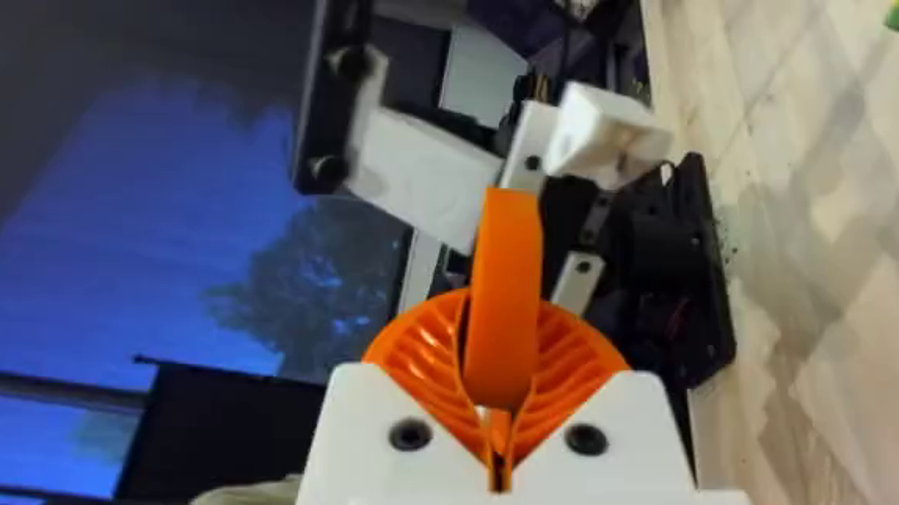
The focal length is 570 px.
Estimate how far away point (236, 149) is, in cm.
232.3
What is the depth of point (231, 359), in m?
2.039
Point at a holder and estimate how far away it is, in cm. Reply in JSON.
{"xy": [601, 129], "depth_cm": 23.4}
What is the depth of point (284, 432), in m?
1.733
